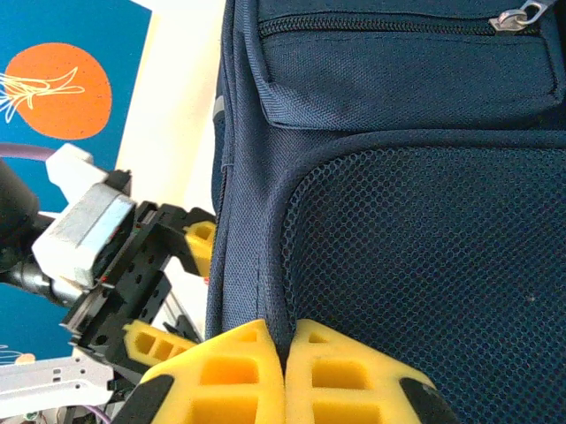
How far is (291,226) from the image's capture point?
90mm

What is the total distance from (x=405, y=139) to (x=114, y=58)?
663 mm

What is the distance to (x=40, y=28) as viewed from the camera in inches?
21.55

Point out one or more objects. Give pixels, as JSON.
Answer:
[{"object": "mesh pocket", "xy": [424, 264]}]

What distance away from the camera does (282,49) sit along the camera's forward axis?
13.0 cm

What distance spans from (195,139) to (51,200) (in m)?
0.30

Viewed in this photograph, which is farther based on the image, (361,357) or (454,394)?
(454,394)

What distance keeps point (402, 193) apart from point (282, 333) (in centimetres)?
5.6

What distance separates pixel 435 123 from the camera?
0.404 ft

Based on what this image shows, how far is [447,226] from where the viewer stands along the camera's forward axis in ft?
0.35

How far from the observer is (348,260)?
103 mm

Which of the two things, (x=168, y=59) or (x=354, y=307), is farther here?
(x=168, y=59)

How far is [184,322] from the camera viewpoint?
644 mm

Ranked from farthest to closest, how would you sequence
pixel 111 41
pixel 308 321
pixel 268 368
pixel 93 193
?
pixel 111 41 > pixel 93 193 > pixel 308 321 > pixel 268 368

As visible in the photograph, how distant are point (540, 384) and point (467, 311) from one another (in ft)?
0.09

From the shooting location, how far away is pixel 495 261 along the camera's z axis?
0.11 metres

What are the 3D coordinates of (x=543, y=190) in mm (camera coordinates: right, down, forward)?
(82, -7, 108)

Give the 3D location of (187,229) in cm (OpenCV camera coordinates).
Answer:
(-6.4, 1.2, 23.8)
